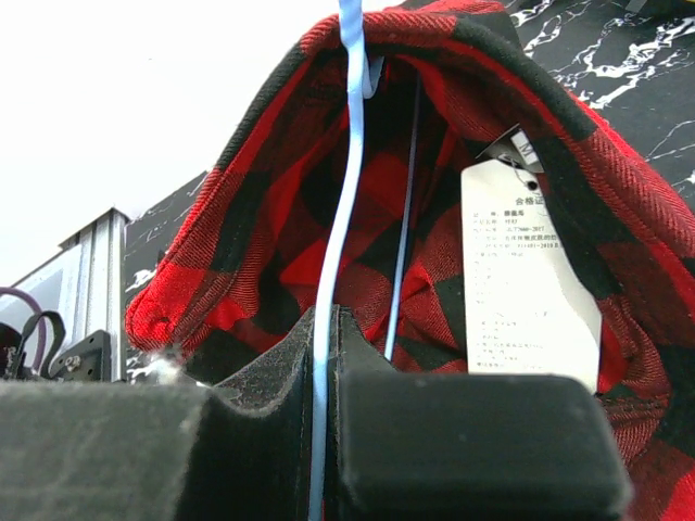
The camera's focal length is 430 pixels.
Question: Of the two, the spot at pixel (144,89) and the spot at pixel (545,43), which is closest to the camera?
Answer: Looking at the spot at pixel (144,89) and the spot at pixel (545,43), the camera sits closer to the spot at pixel (545,43).

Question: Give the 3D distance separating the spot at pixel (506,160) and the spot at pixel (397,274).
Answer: From the spot at pixel (506,160) to the spot at pixel (397,274) it is 7.5cm.

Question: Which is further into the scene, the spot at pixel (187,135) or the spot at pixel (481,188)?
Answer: When the spot at pixel (187,135) and the spot at pixel (481,188) are compared by camera distance, the farther is the spot at pixel (187,135).

